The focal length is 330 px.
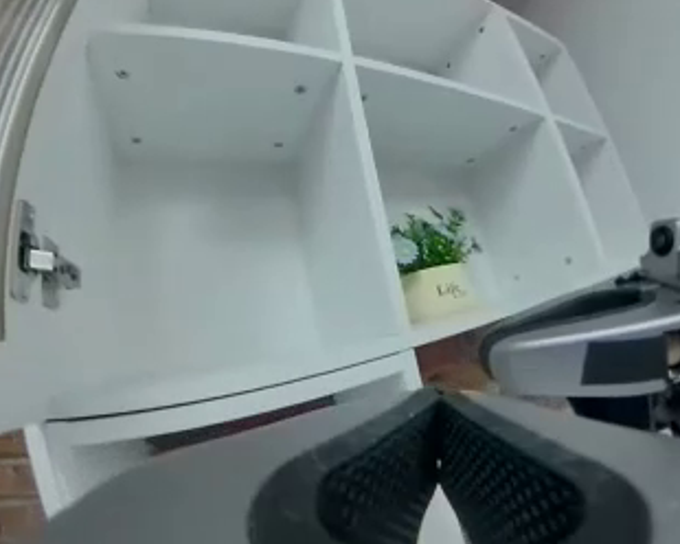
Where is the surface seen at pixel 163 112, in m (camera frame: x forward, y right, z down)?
(0.385, -0.230, -0.188)

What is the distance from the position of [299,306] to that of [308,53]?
0.34 m

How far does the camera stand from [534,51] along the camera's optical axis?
2.161 feet

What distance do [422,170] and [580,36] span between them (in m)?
0.95

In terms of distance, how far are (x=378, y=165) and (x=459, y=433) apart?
22.62 inches

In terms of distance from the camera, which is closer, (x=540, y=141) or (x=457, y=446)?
(x=457, y=446)

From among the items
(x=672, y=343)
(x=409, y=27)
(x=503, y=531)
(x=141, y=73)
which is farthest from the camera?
(x=409, y=27)

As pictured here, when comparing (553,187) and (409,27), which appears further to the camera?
(409,27)

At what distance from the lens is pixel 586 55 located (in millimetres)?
812

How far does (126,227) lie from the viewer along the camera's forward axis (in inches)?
17.52

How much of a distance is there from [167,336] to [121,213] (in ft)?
0.58

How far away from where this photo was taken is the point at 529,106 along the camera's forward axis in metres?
0.47

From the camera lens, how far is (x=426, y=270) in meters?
0.50

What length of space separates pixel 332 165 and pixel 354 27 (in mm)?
452

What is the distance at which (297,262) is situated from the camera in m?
0.52

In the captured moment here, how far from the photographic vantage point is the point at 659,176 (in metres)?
0.68

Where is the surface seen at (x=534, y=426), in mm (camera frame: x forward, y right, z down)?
(74, 48, 43)

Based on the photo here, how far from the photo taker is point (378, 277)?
1.015 ft

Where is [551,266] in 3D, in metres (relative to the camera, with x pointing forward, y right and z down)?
(0.529, 0.385, -0.002)

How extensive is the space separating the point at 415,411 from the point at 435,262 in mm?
430

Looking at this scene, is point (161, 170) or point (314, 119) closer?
point (314, 119)

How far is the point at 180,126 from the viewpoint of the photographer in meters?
0.42

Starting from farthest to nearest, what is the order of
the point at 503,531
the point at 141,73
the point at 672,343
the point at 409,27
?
the point at 409,27 > the point at 141,73 > the point at 672,343 > the point at 503,531
